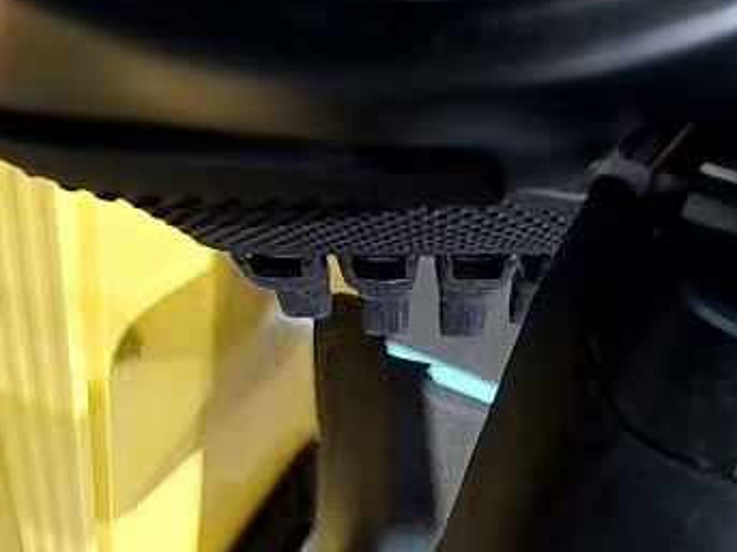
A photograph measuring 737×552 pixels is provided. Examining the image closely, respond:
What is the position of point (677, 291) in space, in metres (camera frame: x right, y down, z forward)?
(0.028, 0.001, 0.058)

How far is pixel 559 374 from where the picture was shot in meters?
0.066

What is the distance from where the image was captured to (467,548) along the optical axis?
0.268ft

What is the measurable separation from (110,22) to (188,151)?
0.59 inches

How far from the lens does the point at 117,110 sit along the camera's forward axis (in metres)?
0.069

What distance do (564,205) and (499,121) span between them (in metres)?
0.028

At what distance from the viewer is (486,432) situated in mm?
79

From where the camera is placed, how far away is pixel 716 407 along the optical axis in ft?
0.189

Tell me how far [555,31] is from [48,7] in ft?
0.138

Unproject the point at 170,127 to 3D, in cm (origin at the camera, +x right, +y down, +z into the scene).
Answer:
(-1.9, -1.4, 7.0)

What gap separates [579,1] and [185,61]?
0.109ft

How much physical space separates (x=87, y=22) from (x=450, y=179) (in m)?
0.034

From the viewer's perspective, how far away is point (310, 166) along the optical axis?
0.235ft

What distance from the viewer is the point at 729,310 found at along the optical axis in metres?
0.056

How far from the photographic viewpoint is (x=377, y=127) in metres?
0.063

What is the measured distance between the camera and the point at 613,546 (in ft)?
0.216

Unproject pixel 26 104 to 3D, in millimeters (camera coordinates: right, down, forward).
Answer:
(-33, -16, 71)
